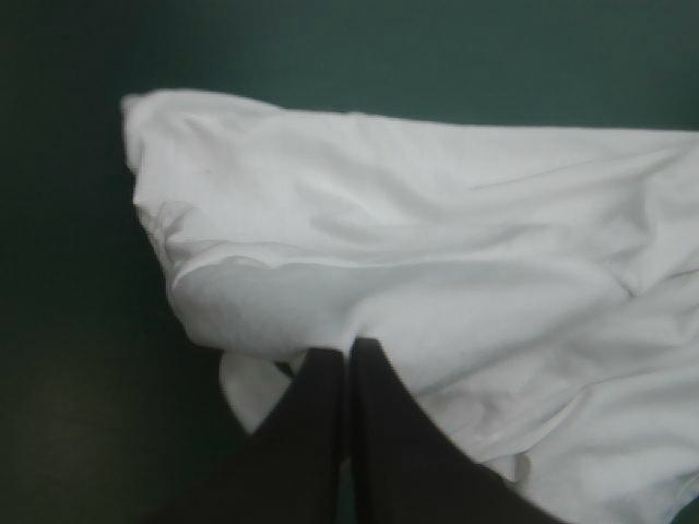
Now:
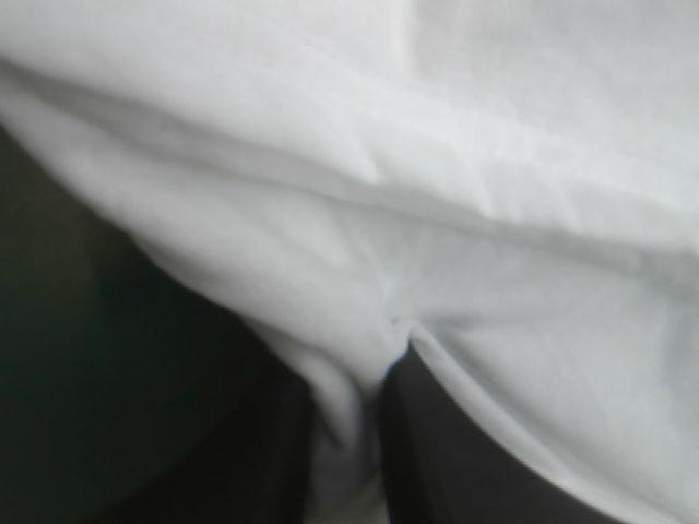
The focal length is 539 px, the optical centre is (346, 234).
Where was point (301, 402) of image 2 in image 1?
on the gripper
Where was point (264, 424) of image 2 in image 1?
on the gripper
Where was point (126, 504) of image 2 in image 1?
on the gripper
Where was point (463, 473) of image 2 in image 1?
on the gripper
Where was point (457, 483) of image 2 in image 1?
on the gripper
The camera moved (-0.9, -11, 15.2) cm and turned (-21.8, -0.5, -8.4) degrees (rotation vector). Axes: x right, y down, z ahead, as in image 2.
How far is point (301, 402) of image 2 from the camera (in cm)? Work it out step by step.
In image 1: it moves with the camera, so can't triangulate
Depth by eye ≈ 9.3 cm
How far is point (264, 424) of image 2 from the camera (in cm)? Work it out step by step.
In image 1: it moves with the camera, so can't triangulate
Depth by eye ≈ 8.2 cm
